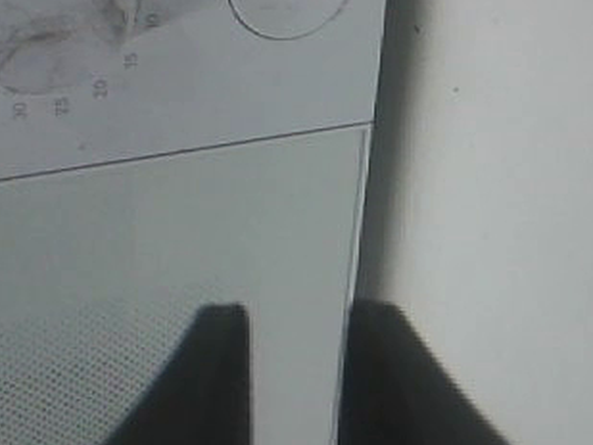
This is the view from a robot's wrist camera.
- How far is the point at x=20, y=104 from the point at x=56, y=321, in millimetres? A rough figure will do.
= 65
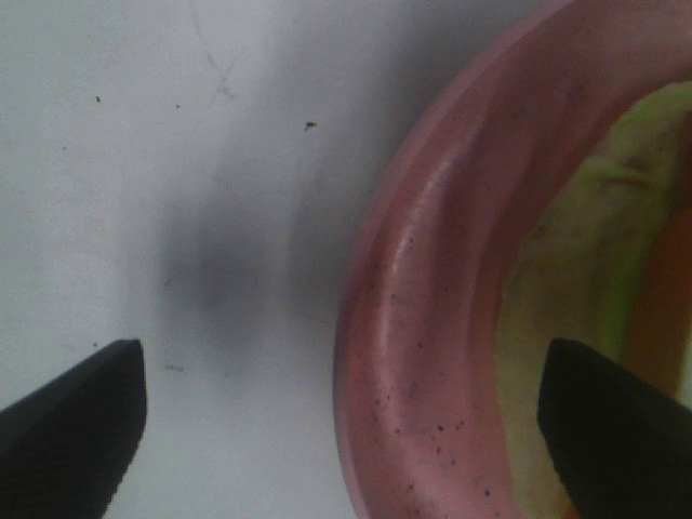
- How far is the point at x=410, y=401 from the point at x=247, y=133, in millimetres? A rough figure will do.
= 86
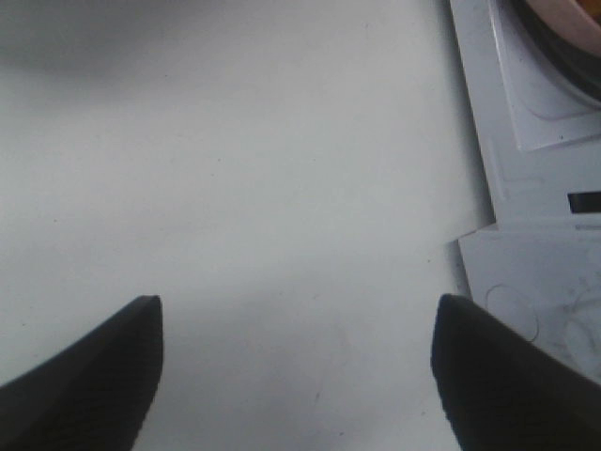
- How far is the point at x=267, y=267 from the point at x=599, y=225, in millimetres? A rough figure will do.
= 167
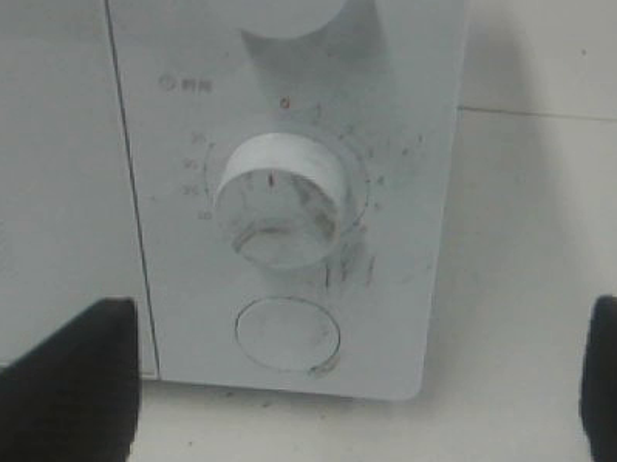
- How far is the point at x=224, y=368 from the point at x=34, y=428, in millimetres? A rough figure will do.
= 195
